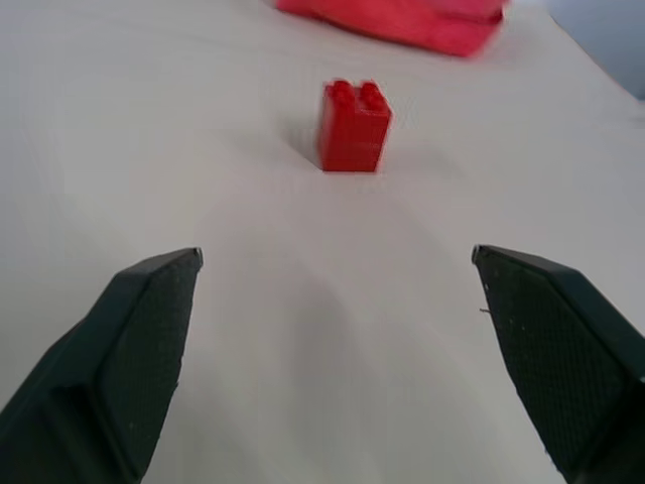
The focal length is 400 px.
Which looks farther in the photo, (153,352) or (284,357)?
(284,357)

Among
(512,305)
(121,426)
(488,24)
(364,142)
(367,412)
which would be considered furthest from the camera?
(488,24)

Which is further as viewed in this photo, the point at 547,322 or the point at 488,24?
the point at 488,24

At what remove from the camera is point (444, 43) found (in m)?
0.374

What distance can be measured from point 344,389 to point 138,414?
85 millimetres

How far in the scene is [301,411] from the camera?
131 mm

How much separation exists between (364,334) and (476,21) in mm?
348

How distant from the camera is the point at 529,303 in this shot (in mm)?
78

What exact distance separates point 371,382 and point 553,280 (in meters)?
0.084

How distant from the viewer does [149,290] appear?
0.072 m

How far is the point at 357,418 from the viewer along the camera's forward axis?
13.1cm

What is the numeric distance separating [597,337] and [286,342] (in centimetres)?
10.6

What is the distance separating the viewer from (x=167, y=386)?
0.079 m

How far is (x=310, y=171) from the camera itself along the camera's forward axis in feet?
0.741

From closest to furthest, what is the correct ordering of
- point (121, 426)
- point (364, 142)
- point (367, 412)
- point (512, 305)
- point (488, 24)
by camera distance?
point (121, 426)
point (512, 305)
point (367, 412)
point (364, 142)
point (488, 24)

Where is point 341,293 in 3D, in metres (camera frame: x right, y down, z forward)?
(0.011, 0.022, 0.169)

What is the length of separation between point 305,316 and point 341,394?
34mm

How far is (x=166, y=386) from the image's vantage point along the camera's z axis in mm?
78

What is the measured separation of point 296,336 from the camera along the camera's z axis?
152 mm

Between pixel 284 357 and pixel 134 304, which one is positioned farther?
pixel 284 357

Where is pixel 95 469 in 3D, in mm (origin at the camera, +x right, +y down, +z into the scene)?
(-33, 35, 60)

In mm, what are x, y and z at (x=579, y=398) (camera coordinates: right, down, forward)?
(43, 26, 64)
